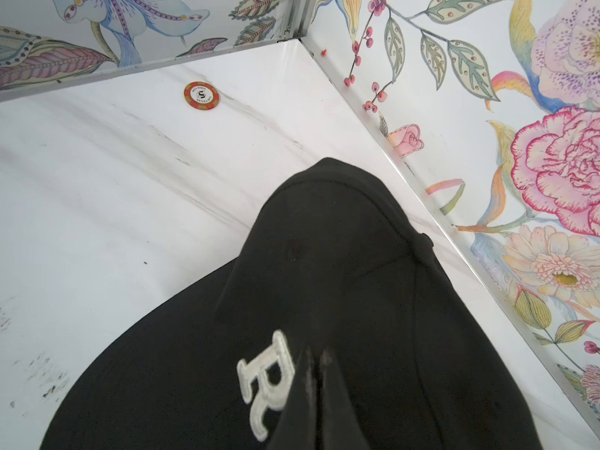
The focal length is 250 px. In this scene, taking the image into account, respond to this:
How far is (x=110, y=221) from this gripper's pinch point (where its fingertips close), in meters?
0.247

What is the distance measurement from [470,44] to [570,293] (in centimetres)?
33.1

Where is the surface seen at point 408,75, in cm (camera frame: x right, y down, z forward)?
(15.8, -20.3, 34.9)

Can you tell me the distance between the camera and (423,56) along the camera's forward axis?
0.322 m

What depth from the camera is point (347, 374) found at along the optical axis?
0.109m

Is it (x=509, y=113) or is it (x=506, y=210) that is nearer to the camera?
(x=509, y=113)

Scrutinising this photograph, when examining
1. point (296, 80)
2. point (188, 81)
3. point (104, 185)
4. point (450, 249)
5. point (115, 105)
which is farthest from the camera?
point (296, 80)

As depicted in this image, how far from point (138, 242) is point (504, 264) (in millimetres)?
476

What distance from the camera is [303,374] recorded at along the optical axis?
80 mm

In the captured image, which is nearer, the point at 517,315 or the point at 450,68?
the point at 450,68

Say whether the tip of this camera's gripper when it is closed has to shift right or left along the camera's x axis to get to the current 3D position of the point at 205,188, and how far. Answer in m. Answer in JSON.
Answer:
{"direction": "left", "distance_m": 0.111}

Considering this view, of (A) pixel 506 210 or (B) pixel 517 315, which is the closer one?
(A) pixel 506 210

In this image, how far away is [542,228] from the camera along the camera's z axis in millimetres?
304

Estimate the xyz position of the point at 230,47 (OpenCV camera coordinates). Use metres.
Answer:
(-0.115, -0.282, 0.432)

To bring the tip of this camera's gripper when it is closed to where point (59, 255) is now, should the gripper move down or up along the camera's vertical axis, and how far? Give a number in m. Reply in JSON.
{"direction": "up", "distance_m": 0.024}

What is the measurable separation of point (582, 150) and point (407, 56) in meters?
0.230

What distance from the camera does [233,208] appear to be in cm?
28.9

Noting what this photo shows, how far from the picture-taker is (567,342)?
0.341 m

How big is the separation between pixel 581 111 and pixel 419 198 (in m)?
0.196

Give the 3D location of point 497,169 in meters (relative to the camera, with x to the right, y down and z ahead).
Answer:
(0.264, -0.069, 0.315)

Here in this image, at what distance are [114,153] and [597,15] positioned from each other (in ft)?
1.552

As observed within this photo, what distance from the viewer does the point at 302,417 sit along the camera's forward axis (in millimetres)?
64

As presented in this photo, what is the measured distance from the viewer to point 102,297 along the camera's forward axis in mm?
231

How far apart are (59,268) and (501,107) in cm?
47.7

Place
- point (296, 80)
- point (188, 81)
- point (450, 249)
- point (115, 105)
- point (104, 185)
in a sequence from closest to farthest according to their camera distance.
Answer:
point (104, 185) < point (115, 105) < point (188, 81) < point (450, 249) < point (296, 80)

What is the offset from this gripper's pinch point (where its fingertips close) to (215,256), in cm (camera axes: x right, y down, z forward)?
(-9.3, -1.9, 17.0)

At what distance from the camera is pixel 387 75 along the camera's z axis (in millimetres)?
374
